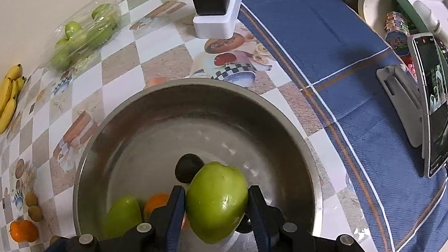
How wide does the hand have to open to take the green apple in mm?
Something like 36 mm.
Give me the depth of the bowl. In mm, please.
Looks like 192 mm.
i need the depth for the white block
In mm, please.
Somewhere near 216 mm.
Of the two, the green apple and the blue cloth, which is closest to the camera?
Closer: the green apple
